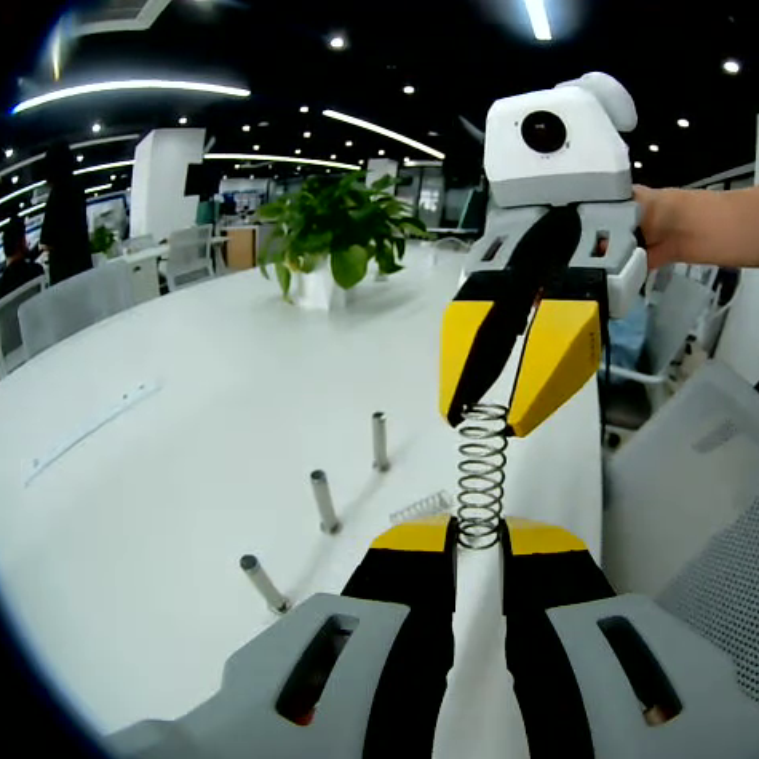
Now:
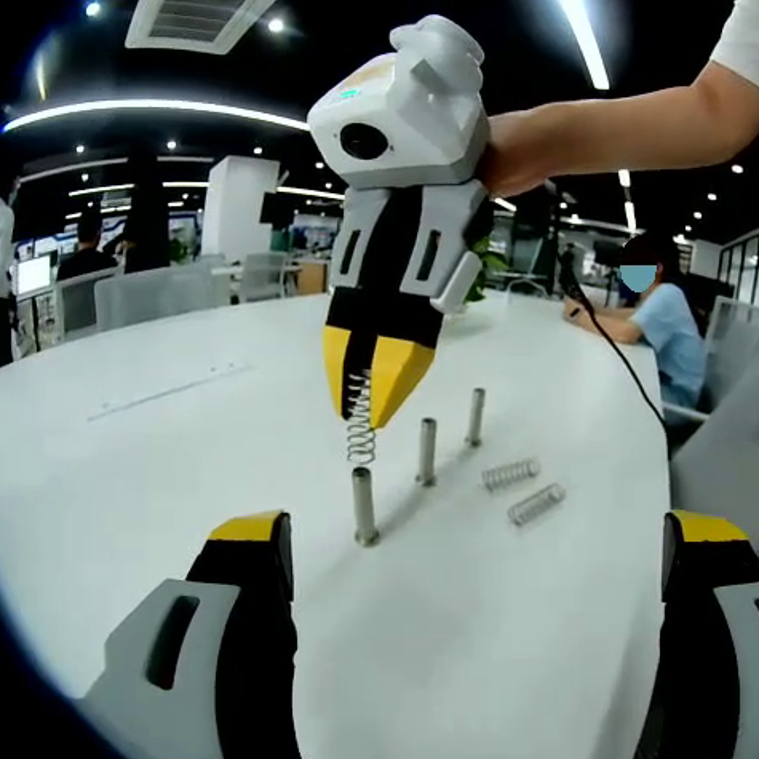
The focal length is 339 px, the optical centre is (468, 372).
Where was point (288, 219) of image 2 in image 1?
[213, 188]
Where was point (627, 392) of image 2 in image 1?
hidden
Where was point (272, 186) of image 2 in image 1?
[198, 154]
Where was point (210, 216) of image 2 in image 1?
[137, 195]
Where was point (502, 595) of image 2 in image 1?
hidden
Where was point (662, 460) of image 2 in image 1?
[595, 460]
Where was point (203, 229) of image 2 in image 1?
[131, 209]
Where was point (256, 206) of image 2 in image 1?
[181, 179]
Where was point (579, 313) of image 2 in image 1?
hidden
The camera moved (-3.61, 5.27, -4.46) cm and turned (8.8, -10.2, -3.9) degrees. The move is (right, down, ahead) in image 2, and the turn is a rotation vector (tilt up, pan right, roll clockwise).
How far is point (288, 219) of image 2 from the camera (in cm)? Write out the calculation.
In image 1: (213, 188)
Lens distortion: too large to triangulate
Estimated depth ≈ 335.6 cm
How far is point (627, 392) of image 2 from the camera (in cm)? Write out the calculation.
In image 1: hidden, so can't triangulate
Estimated depth ≈ 53.6 cm
